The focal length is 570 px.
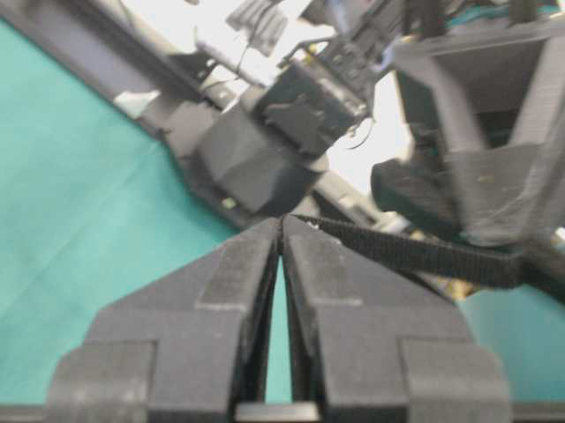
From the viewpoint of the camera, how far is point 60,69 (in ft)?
1.81

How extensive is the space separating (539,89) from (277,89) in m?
0.42

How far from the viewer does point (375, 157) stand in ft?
4.16

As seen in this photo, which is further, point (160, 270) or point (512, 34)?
point (160, 270)

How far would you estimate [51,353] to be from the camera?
1.141ft

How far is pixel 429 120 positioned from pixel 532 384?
54.7 cm

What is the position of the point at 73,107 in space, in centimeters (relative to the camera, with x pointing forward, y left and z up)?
(52.8, 18.9, 10.5)

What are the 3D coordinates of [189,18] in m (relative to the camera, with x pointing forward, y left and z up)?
(1.056, 0.165, 0.374)

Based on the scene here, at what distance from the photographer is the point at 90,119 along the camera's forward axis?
0.53m

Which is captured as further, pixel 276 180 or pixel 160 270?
pixel 276 180

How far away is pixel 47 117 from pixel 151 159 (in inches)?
4.10

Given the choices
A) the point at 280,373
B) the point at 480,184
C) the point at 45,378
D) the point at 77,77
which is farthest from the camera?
the point at 77,77

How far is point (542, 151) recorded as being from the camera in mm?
140

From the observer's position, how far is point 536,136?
0.14 m

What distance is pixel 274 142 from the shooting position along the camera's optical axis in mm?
554

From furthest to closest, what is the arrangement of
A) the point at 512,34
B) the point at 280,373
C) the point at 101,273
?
the point at 280,373, the point at 101,273, the point at 512,34

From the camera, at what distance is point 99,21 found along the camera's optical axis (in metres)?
0.69

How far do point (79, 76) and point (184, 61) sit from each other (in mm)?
193

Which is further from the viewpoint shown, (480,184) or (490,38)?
(490,38)

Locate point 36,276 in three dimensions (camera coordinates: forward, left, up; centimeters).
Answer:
(37.6, 15.9, -3.7)

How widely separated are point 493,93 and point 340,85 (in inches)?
15.56

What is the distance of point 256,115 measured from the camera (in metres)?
0.57

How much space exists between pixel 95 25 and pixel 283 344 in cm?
44.0
